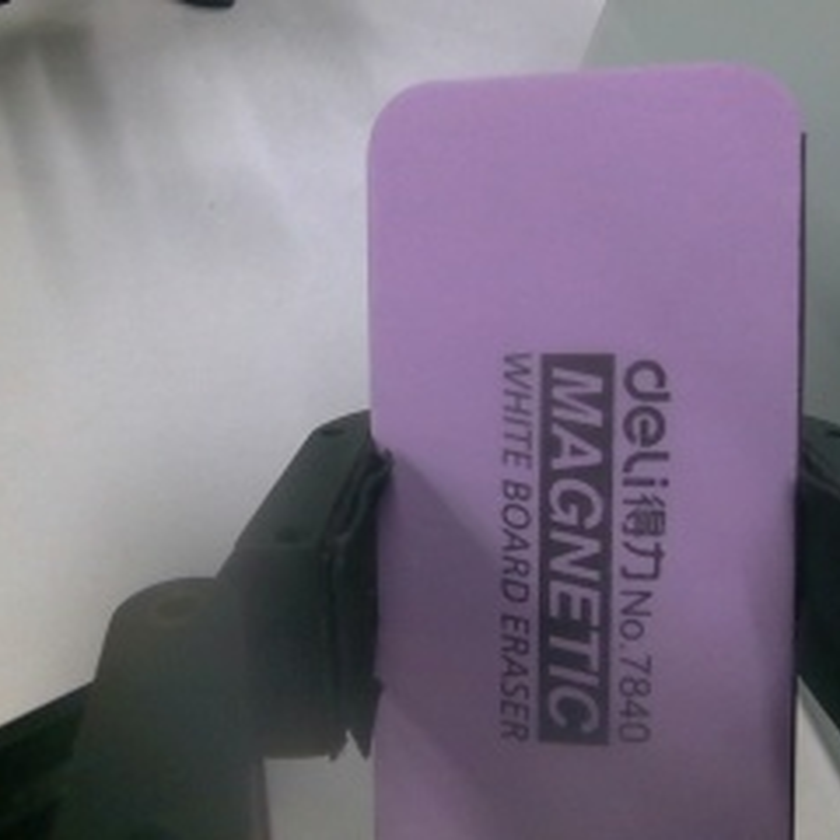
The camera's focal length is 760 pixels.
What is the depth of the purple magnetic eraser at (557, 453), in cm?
8.7
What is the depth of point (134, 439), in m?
0.206
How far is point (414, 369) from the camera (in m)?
0.090
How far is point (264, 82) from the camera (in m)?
0.268
